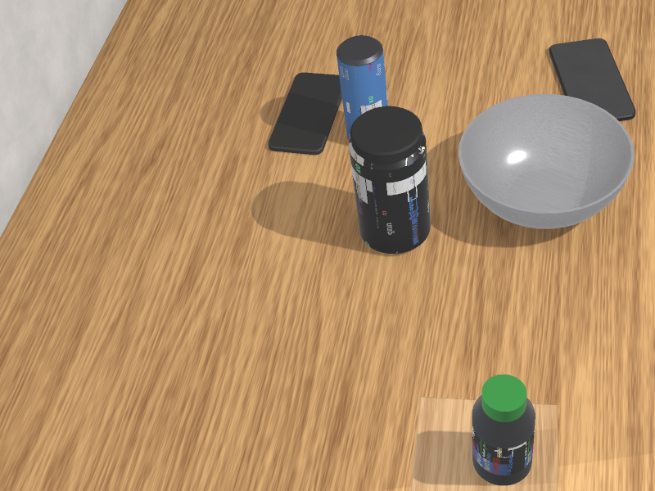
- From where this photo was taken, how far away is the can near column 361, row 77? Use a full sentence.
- The estimated depth of the can near column 361, row 77 from the camera is 46.1 inches.
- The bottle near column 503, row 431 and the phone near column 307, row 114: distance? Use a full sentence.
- The real-world distance between the bottle near column 503, row 431 and the phone near column 307, row 114 is approximately 26.7 inches.
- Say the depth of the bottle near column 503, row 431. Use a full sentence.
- The z-distance from the camera to the bottle near column 503, row 431 is 27.6 inches.
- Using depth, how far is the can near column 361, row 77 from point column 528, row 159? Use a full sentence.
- The distance from the can near column 361, row 77 to point column 528, row 159 is 8.5 inches.
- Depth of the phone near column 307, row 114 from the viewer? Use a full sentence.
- The distance between the lens and the phone near column 307, row 114 is 51.1 inches.
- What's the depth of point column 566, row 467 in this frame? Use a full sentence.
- As far as I can tell, point column 566, row 467 is 37.4 inches from the camera.
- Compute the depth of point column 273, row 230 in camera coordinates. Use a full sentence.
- Seen from the camera, point column 273, row 230 lies at a depth of 46.7 inches.
